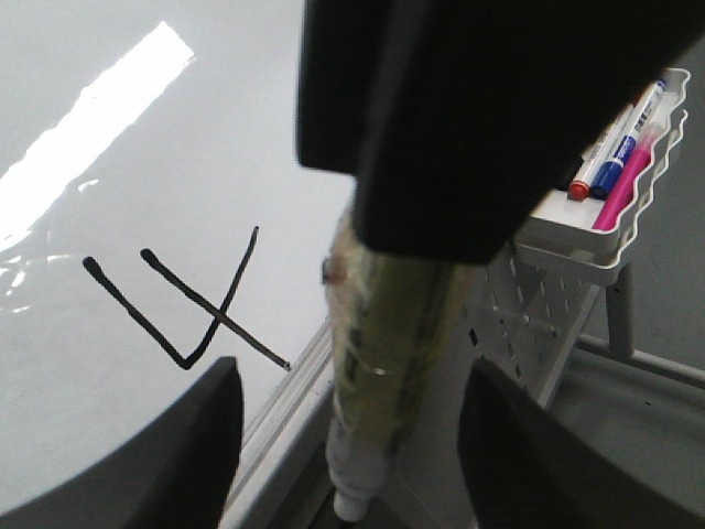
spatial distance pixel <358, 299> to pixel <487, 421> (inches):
1.3
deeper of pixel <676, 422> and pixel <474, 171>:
pixel <676, 422>
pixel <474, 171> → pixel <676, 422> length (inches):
46.4
